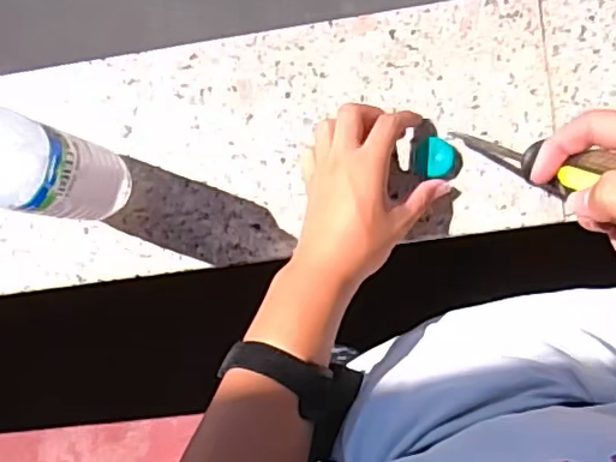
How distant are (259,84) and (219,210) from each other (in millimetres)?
109

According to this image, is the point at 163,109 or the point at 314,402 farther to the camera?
the point at 163,109

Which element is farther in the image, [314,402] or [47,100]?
[47,100]

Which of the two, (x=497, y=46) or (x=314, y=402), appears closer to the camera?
(x=314, y=402)

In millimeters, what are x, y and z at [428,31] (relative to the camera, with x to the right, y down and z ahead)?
(96, -158, 560)

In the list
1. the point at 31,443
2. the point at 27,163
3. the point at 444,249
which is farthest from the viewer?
the point at 31,443

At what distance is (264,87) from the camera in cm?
57.4

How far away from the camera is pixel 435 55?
55.9 centimetres

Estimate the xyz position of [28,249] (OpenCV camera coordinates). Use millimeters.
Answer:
(-238, 16, 587)

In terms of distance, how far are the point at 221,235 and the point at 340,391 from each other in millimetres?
173

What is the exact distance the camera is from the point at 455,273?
69.9 cm

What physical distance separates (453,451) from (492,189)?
0.265 metres

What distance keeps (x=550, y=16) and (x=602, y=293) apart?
0.733 feet

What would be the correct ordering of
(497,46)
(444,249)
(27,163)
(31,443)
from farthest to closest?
(31,443), (444,249), (497,46), (27,163)

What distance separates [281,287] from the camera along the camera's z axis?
48.3cm

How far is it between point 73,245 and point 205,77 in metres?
0.181

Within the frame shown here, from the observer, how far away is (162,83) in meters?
0.580

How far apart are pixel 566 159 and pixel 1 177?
0.326 metres

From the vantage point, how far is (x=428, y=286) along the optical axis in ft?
2.314

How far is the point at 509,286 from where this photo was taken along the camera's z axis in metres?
0.686

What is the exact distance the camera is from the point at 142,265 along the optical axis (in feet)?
1.914

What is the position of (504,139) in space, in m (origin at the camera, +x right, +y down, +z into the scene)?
(0.157, -0.072, 0.553)

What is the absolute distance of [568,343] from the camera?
45.4 centimetres
